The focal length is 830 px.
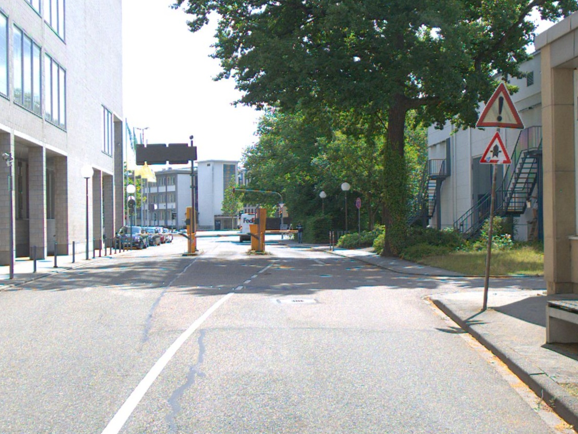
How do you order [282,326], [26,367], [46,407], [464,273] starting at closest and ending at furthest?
[46,407], [26,367], [282,326], [464,273]

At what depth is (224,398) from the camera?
23.7 ft

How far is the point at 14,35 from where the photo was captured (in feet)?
104

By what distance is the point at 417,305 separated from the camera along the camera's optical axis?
15909 mm

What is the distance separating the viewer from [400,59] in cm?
2823

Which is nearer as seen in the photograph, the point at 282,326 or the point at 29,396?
the point at 29,396

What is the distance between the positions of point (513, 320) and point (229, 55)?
27870 mm

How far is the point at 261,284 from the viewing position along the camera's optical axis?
2085 centimetres

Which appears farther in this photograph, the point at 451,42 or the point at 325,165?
the point at 325,165

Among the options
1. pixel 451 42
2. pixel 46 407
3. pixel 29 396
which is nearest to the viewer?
pixel 46 407

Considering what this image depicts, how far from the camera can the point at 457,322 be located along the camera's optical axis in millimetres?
13051

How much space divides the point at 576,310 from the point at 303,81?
19.8m

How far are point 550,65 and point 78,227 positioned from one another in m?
32.7

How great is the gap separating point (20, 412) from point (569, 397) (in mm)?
4542

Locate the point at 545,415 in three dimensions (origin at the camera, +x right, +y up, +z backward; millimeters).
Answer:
(2012, -1483, -6570)

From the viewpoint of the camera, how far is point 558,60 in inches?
630

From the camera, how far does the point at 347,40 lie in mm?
36091

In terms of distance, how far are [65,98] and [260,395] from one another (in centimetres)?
3675

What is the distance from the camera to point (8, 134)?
31179mm

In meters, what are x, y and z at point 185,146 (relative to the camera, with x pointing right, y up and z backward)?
(-5.42, 3.51, -43.63)

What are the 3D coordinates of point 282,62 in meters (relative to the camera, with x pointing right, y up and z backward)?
(-0.24, 5.07, -28.72)

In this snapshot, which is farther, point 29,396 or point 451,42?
point 451,42

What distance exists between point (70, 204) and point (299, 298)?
2780 centimetres
